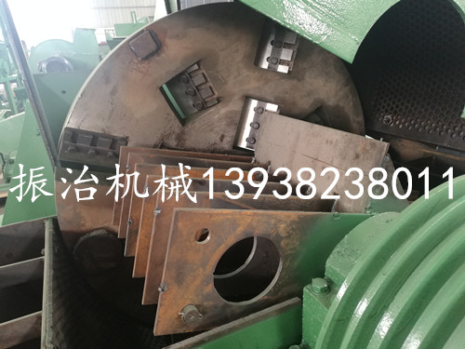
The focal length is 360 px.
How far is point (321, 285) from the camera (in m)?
0.568
